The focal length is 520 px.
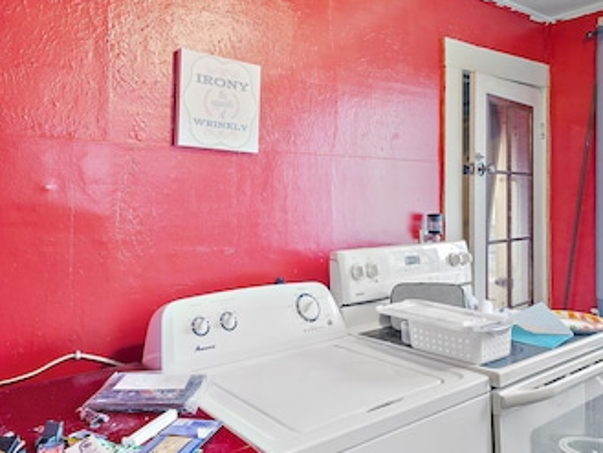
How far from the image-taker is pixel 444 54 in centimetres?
250

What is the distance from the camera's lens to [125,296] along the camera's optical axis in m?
1.51

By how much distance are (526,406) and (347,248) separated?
91 cm

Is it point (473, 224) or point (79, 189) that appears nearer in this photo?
point (79, 189)

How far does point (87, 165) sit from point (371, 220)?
1207 mm

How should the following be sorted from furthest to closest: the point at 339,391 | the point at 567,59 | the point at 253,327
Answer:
the point at 567,59
the point at 253,327
the point at 339,391

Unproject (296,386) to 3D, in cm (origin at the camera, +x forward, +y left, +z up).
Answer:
(127, 2, -38)

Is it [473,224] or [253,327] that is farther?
[473,224]

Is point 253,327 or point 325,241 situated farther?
point 325,241

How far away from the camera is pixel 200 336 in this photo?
4.58 feet

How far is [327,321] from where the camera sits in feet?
5.53

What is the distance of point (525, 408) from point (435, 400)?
345mm

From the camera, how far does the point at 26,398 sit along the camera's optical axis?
1.21 m

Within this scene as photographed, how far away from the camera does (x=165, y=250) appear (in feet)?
5.24

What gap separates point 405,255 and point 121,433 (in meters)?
1.36

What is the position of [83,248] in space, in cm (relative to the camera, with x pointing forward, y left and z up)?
(143, 62, -6)

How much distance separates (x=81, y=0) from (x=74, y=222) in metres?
0.62

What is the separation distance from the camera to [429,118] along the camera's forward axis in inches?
96.4

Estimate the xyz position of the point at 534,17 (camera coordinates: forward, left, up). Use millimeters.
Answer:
(3029, -1352, 1227)

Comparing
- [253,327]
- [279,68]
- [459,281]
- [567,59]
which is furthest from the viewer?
[567,59]

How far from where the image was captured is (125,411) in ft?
3.65

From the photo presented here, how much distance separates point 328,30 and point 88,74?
1.01 meters

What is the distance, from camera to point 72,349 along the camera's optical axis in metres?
1.42
